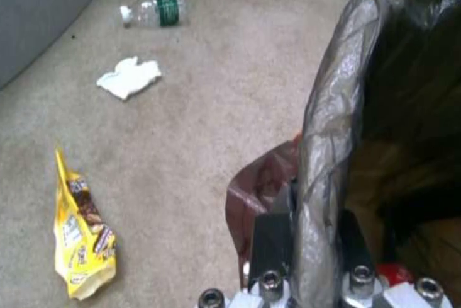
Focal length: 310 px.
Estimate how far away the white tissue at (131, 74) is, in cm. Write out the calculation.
Actual size ≈ 11.9 cm
Edge pixels: (108, 90), (153, 60)
Apparent size = √((153 − 108)² + (90 − 60)²) = 54 px
Depth = focal length × actual size / apparent size = 310 × 11.9 / 54 = 68.3 cm
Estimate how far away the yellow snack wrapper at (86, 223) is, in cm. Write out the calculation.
Actual size ≈ 7.2 cm
Edge pixels: (54, 223), (104, 223)
Apparent size = 104 − 54 = 50 px
Depth = focal length × actual size / apparent size = 310 × 7.2 / 50 = 44.6 cm
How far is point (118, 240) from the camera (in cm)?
46.8
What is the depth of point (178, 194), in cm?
53.5
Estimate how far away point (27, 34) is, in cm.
62.4
